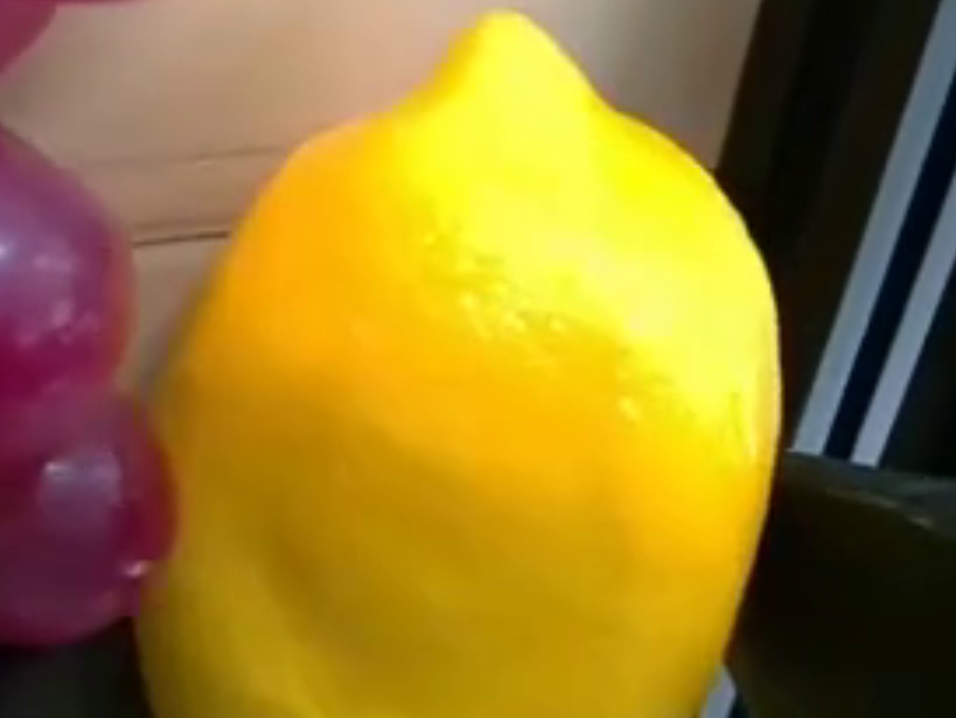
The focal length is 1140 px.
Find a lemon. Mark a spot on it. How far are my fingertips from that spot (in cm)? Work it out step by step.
Where the fingertips would meet: pixel (438, 491), depth ≈ 10.9 cm
Lemon: pixel (467, 471), depth ≈ 7.5 cm
Forward = object depth - fingertip depth = 7.5 - 10.9 = -3.4 cm
Right of the fingertips ≈ -0.1 cm
Down from the fingertips ≈ -0.7 cm
Straight-line distance = sqrt(forward^2 + right^2 + down^2) = sqrt((-3.4)^2 + (-0.1)^2 + (-0.7)^2) = 3.5 cm
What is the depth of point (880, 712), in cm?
7.4
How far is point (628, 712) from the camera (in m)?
0.079
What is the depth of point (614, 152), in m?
0.080
